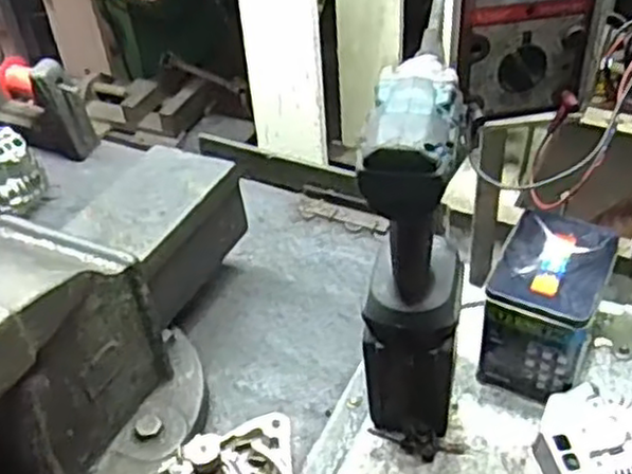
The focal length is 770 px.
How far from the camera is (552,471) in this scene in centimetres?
63.7

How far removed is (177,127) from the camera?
136.3cm

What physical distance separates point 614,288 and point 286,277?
14.52 inches

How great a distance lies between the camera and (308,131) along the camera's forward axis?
1102 mm

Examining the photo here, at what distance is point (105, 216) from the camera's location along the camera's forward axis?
77.1 centimetres

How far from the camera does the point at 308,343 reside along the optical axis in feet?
2.745

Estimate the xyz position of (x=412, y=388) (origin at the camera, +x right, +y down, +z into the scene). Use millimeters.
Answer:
(82, 128, 634)

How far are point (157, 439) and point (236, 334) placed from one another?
0.566 feet

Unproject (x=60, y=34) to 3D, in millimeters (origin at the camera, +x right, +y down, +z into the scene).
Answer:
(-506, -401, 1634)

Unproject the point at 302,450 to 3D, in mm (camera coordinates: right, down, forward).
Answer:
(-12, 205, 730)

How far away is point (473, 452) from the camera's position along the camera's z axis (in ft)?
2.211

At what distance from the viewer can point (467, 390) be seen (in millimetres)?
729

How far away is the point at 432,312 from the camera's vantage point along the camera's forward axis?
0.599 metres

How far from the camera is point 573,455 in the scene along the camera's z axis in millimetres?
632
